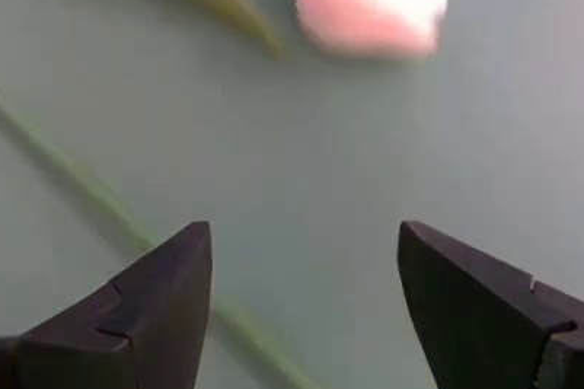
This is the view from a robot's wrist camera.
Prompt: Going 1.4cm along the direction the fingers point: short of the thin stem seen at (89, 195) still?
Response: Yes

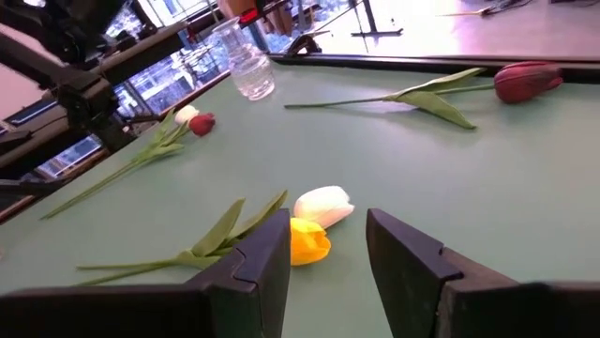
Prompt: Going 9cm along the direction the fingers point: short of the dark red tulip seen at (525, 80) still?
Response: Yes

